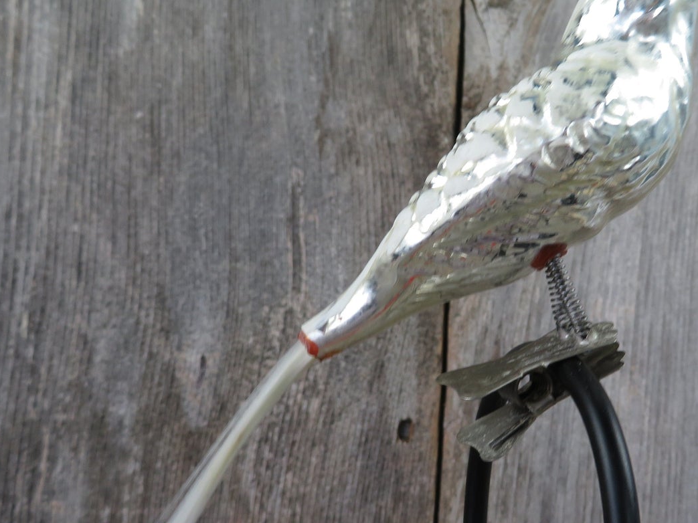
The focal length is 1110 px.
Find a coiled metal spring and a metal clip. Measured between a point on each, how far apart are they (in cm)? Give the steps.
Coiled metal spring: pixel (565, 300), depth ≈ 18.7 cm
Metal clip: pixel (527, 383), depth ≈ 19.6 cm
Offset across the image ≈ 1.6 cm
Depth offset = 19.6 − 18.7 = 0.9 cm
Total distance = √(offset across the image² + depth offset²) = √(1.6² + 0.9²) = 1.8 cm
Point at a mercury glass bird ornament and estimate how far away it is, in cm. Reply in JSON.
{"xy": [504, 196], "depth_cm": 16.8}
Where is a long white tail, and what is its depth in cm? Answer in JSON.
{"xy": [203, 491], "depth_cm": 16.5}
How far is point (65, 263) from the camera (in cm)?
23.2
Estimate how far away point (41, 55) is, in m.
0.231
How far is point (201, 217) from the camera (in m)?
0.248
